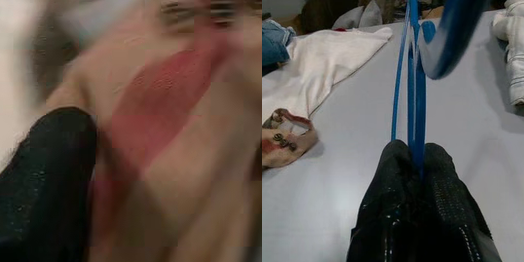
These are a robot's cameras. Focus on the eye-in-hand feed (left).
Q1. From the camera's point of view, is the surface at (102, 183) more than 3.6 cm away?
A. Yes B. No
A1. A

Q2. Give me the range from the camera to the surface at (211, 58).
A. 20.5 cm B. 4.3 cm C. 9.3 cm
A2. C

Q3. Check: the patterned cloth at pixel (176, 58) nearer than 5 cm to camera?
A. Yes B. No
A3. B

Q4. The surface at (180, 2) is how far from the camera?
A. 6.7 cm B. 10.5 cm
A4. B

